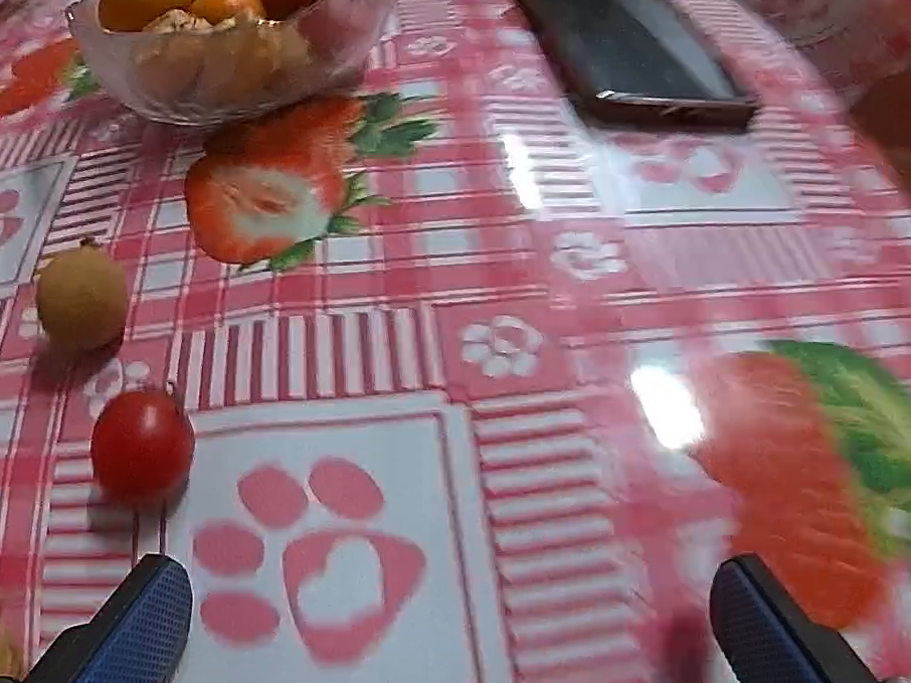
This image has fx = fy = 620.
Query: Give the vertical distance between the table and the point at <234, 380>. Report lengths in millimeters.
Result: Approx. 0 millimetres.
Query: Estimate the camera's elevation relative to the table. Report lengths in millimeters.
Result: Approx. 121 millimetres.
